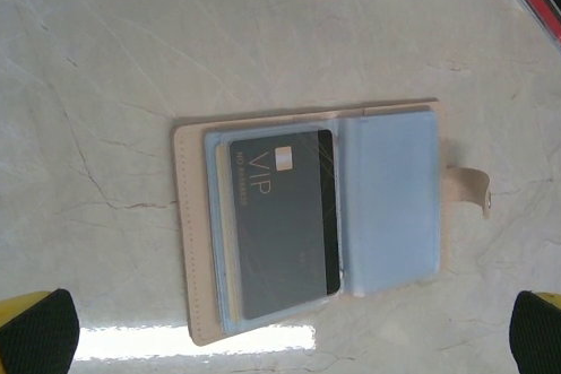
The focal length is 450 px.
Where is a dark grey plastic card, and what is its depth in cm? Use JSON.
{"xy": [283, 220], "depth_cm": 21.4}
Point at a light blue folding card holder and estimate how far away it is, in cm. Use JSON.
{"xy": [387, 203], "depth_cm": 24.0}
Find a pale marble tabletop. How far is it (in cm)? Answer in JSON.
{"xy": [104, 11], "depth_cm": 17.9}
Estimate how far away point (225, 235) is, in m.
0.205
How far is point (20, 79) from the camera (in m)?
0.168
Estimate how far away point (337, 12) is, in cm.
22.7
